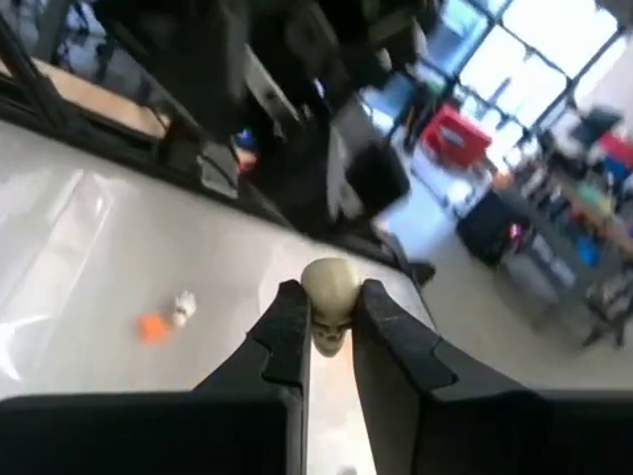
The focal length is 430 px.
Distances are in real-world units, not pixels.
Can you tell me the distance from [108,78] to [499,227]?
9.385ft

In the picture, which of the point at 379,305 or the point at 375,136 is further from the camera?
the point at 375,136

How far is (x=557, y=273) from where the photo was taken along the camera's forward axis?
3.283m

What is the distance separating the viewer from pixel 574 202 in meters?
3.100

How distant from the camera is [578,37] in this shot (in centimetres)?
382.4

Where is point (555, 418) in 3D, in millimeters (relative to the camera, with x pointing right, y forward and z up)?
(20, 37, -16)

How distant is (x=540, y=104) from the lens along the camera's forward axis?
4040 mm

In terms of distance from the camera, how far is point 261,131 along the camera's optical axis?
188 mm

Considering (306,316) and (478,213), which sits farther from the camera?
(478,213)

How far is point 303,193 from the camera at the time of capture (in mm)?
138

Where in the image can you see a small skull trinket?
[329,298]

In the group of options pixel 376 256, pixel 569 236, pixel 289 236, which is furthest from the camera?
pixel 569 236

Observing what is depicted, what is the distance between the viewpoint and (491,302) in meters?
2.995

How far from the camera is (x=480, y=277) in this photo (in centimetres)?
324.2

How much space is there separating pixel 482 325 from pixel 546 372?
1.527ft

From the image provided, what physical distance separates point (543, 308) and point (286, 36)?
3.599m

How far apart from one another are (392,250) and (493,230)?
9.730 ft

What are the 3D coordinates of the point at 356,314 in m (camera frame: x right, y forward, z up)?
(0.009, 0.098, -0.017)
